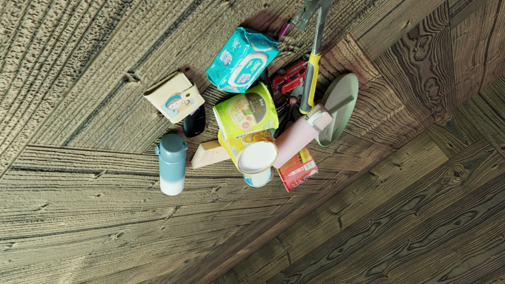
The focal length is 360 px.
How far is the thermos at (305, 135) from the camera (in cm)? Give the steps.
Edges: (272, 165), (330, 113)
Real span parallel to the image plane ≈ 20.1 cm
Apparent span = √((330 − 272)² + (165 − 113)²) = 78 px
Depth = focal length × real span / apparent span = 360 × 20.1 / 78 = 92.8 cm
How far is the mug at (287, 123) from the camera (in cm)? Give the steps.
Edges: (298, 102), (275, 138)
Real span parallel to the image plane ≈ 12.4 cm
Apparent span = √((298 − 275)² + (138 − 102)²) = 43 px
Depth = focal length × real span / apparent span = 360 × 12.4 / 43 = 103.8 cm
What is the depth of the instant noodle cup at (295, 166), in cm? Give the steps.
Edges: (281, 179), (312, 158)
Real span parallel to the image plane ≈ 11.3 cm
Apparent span = √((312 − 281)² + (179 − 158)²) = 37 px
Depth = focal length × real span / apparent span = 360 × 11.3 / 37 = 109.9 cm
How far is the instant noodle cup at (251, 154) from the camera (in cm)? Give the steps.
Edges: (221, 146), (276, 146)
Real span parallel to the image plane ≈ 13.6 cm
Apparent span = 276 − 221 = 55 px
Depth = focal length × real span / apparent span = 360 × 13.6 / 55 = 89.0 cm
